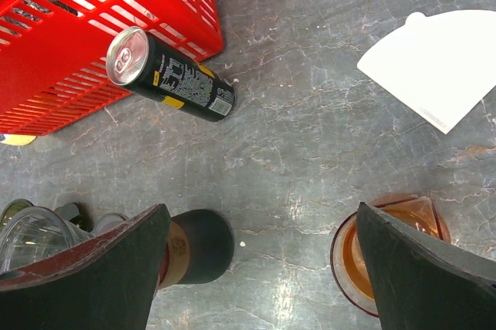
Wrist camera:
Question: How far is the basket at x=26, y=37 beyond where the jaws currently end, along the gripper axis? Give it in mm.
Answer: About 209mm, forward only.

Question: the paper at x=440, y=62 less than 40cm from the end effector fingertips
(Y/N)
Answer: Y.

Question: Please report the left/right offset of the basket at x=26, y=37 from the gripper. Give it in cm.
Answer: It comes to 21.7cm to the left.

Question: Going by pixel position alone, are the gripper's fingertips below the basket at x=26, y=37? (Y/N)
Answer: Y.

